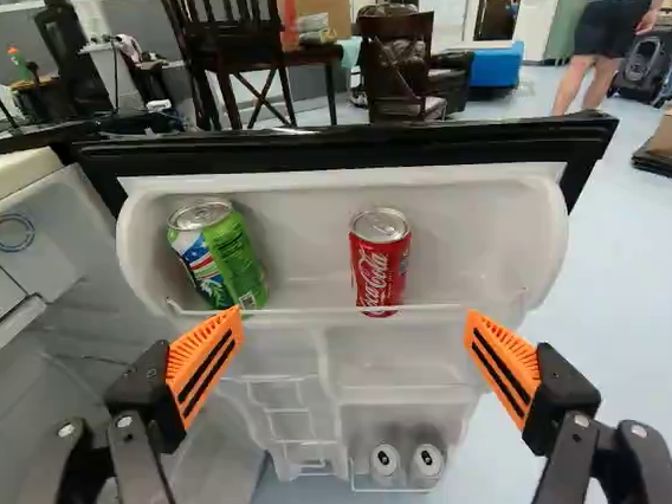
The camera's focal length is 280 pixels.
Determine whether the red Coca-Cola can is narrower than 5 inches. Write 1 for yes and 0 for no.

1

Actual length of the red Coca-Cola can, please. Round it. Say it as you would aloud.

four inches

